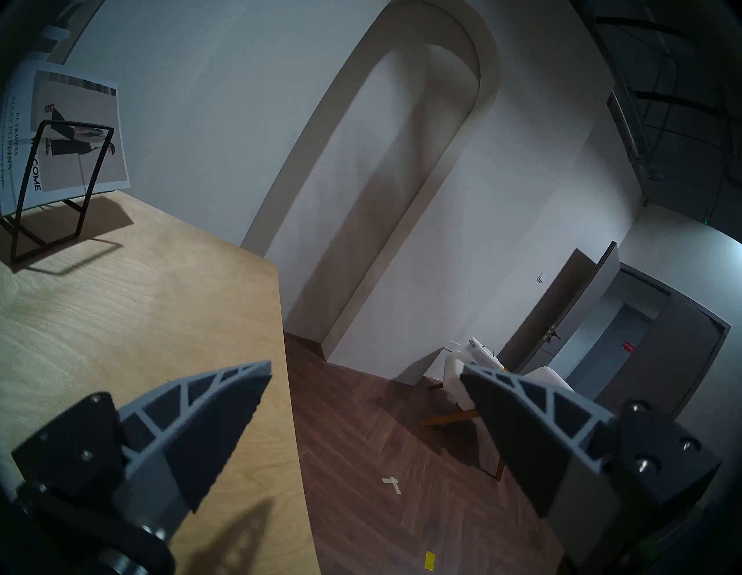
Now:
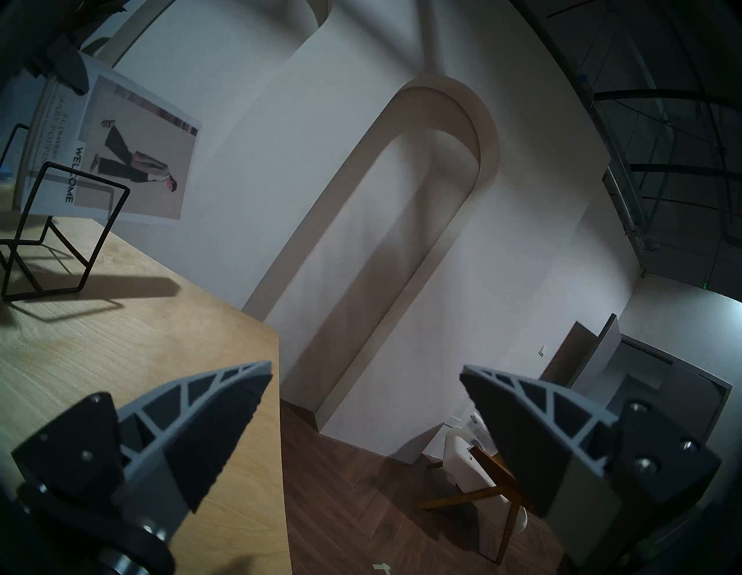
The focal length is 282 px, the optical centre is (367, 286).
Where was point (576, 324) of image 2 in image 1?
[576, 251]
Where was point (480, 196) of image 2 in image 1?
[480, 117]
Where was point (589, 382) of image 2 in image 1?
[586, 309]
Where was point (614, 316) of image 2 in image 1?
[614, 244]
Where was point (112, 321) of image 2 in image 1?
[109, 264]
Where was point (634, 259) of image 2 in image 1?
[636, 188]
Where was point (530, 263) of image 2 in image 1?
[532, 187]
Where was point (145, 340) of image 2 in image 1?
[144, 279]
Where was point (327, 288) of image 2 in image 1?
[324, 221]
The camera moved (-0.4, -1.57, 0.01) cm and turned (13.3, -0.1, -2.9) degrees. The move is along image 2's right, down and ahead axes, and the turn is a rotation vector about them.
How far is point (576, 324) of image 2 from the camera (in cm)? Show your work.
Same point in image 1: (576, 251)
Lens distortion: too large to triangulate
Depth ~ 259.6 cm
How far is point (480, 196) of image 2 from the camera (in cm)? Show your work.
Same point in image 1: (480, 117)
Lens distortion: too large to triangulate
Depth ~ 169.9 cm
